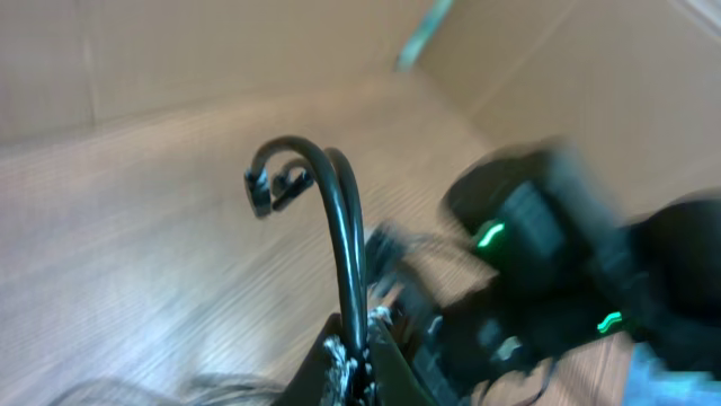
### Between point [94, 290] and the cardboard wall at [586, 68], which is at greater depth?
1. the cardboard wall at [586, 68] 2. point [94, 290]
1.

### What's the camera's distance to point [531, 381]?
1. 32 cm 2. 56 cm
2.

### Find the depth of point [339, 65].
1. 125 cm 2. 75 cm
2.

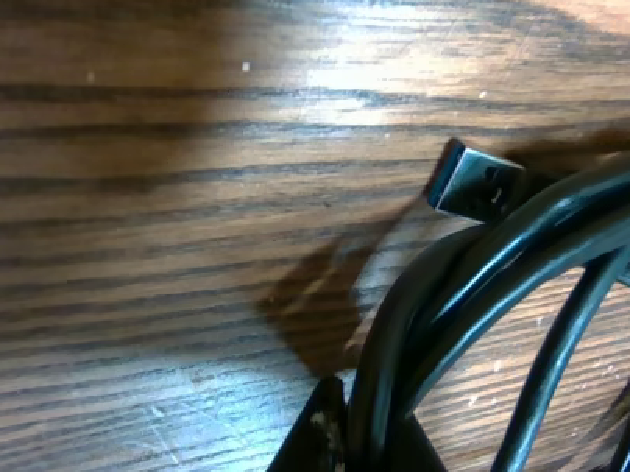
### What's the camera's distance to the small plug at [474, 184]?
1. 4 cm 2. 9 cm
2.

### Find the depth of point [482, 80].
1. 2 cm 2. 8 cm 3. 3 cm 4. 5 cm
2.

